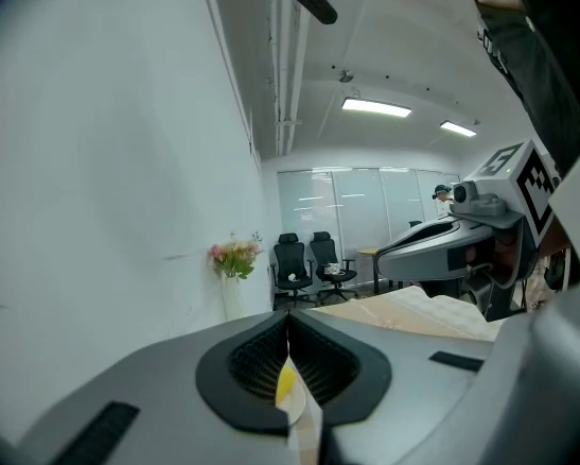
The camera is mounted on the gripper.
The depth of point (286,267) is 236 cm.
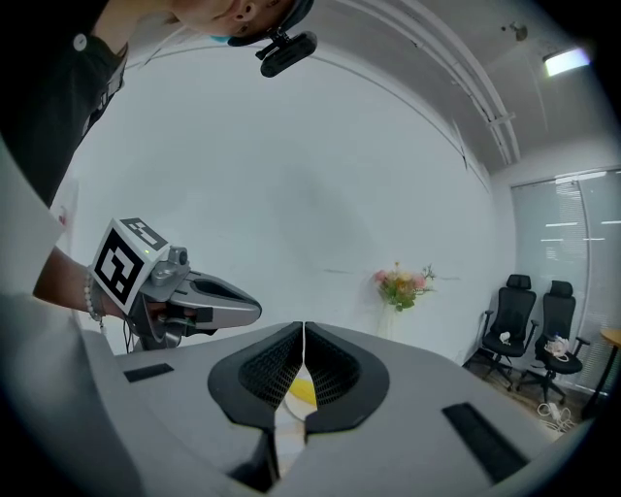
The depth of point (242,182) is 38 cm.
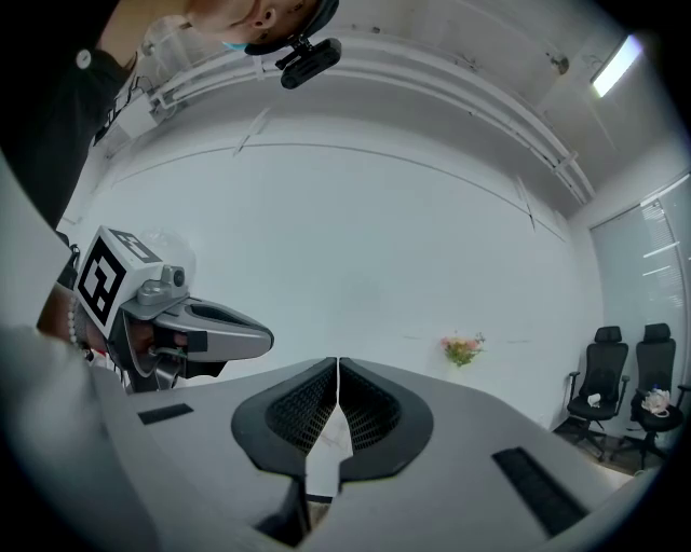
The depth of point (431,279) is 74 cm.
